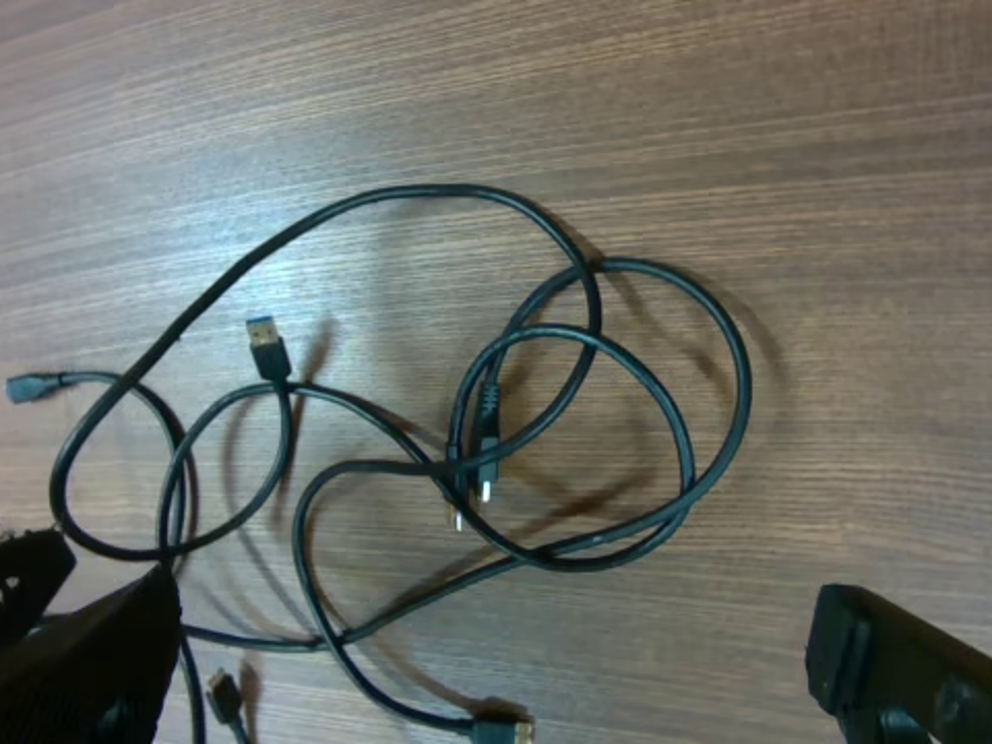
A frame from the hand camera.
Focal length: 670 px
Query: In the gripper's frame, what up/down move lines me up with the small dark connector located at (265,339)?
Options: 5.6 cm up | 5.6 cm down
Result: 5.6 cm down
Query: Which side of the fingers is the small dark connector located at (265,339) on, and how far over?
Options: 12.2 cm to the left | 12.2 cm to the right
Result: 12.2 cm to the left
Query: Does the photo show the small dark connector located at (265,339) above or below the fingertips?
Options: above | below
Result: above
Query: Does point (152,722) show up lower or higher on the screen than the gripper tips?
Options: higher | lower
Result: lower
